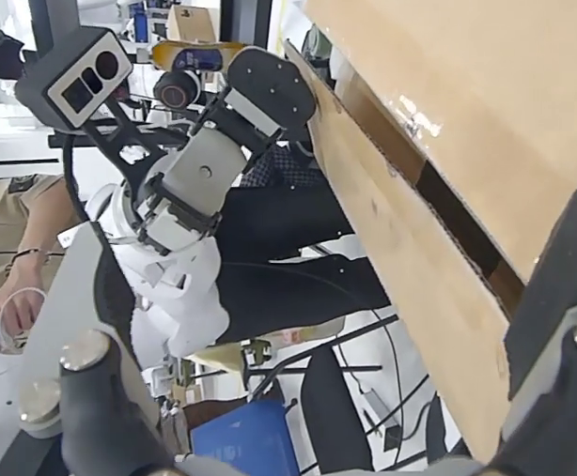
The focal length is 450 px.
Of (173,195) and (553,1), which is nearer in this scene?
(553,1)

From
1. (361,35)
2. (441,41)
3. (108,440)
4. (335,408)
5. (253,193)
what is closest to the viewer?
(108,440)

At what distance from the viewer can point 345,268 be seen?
1011 millimetres

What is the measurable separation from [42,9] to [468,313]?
0.720 m

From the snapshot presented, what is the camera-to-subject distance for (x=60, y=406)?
8.2 centimetres

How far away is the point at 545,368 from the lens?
7.2cm

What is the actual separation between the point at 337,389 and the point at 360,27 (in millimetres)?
1190

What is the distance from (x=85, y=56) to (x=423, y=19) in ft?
0.680

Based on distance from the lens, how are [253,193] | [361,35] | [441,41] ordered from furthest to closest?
[253,193] > [361,35] > [441,41]

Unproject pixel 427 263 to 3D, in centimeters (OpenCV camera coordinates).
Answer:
(6.2, 1.4, 20.4)

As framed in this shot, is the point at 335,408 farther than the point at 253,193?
Yes

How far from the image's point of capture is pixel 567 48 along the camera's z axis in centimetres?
12.0

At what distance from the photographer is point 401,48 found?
19.3 centimetres

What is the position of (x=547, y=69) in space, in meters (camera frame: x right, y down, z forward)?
(0.080, -0.051, 0.126)

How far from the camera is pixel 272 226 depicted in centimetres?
95.8

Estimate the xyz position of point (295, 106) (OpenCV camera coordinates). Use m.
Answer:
(0.002, -0.080, 0.280)

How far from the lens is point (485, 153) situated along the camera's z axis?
0.147 m

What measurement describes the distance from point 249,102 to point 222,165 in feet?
0.148

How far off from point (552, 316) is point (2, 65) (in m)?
1.797

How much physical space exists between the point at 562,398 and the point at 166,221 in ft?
0.876

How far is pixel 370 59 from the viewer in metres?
0.220

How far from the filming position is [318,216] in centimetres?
100.7

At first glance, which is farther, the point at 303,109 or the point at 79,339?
the point at 303,109
